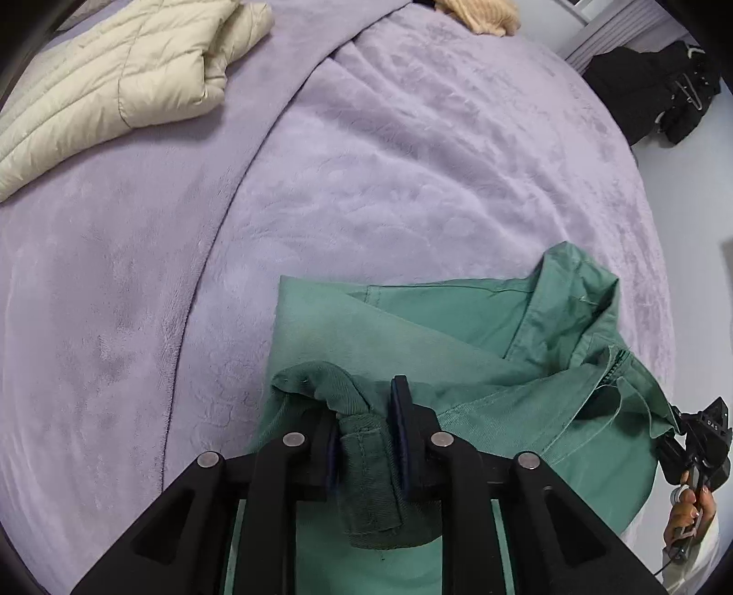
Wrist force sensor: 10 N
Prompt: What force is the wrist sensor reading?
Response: 10 N

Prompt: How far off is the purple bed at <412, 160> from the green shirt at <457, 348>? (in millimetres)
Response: 162 millimetres

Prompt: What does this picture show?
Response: A gripper is holding part of a green garment on a bed with a pale purple cover, while a hand holding another gripper device is at the right.

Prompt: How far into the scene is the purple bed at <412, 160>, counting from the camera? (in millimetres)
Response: 219 millimetres

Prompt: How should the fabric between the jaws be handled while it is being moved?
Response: Keep a firm but gentle grip and move it slowly so the cloth doesn't slip or snag.

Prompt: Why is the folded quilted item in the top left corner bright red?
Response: It isn't red; the folded quilted item there is cream-coloured.

